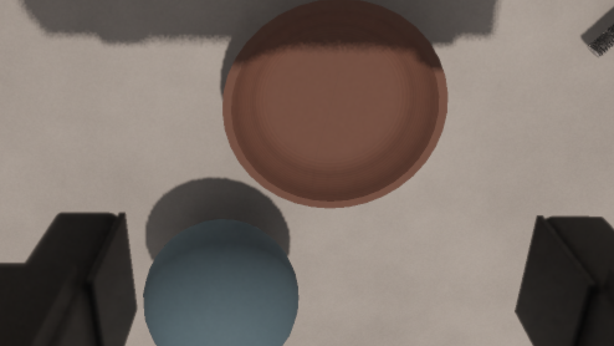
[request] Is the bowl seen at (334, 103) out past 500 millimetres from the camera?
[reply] no
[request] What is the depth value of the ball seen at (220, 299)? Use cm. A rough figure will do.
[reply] 19 centimetres
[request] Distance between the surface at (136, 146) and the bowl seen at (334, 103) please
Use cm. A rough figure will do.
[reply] 8 centimetres
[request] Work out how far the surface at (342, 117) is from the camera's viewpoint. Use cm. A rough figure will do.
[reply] 21 centimetres
